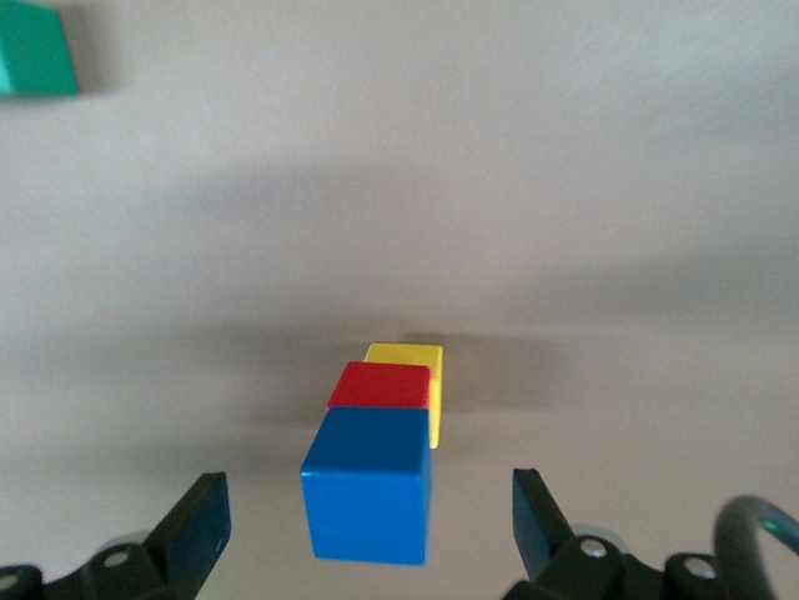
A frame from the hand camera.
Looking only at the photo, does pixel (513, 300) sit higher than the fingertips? yes
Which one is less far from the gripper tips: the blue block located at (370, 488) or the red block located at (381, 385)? the blue block
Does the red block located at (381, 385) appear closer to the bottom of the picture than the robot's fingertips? no
